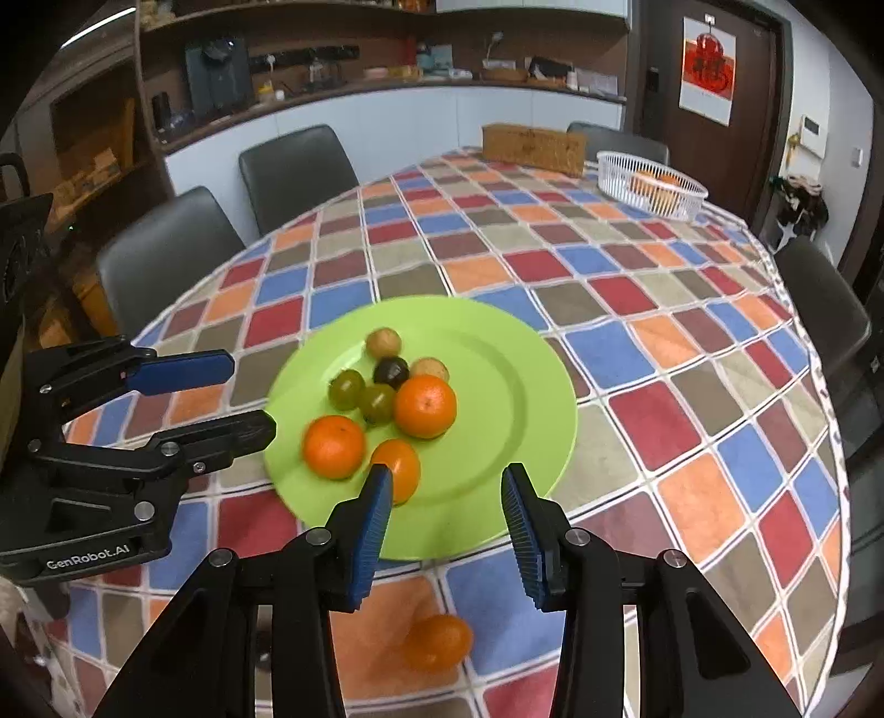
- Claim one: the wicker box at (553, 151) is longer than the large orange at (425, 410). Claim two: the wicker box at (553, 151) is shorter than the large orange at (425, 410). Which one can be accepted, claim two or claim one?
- claim one
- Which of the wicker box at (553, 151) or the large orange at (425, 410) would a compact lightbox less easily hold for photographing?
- the wicker box
